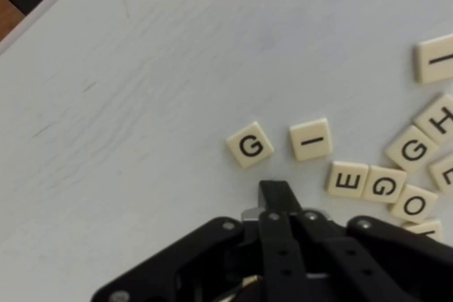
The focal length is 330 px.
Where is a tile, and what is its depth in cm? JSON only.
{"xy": [439, 52], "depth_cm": 14.5}
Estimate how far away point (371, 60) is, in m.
0.149
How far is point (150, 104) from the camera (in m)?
0.161
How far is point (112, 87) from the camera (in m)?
0.159
